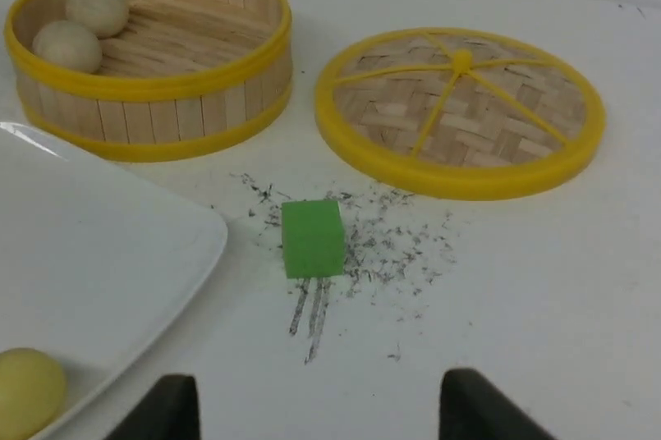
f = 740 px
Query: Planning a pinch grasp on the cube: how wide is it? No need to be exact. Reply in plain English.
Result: Something like 0.04 m.
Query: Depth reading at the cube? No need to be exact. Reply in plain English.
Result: It's about 0.44 m away.
